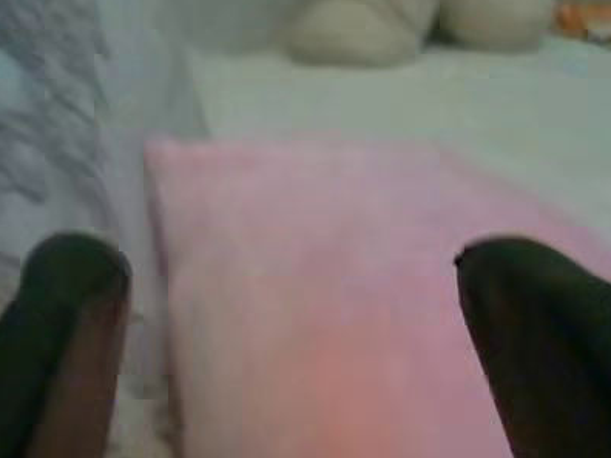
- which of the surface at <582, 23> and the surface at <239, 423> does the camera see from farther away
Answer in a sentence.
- Checking the surface at <582, 23> against the surface at <239, 423>, the farther from the camera turns out to be the surface at <582, 23>.
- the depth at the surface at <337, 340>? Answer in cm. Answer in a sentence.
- In this image, the depth of the surface at <337, 340> is roughly 19.9 centimeters.
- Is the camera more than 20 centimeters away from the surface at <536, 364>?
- no
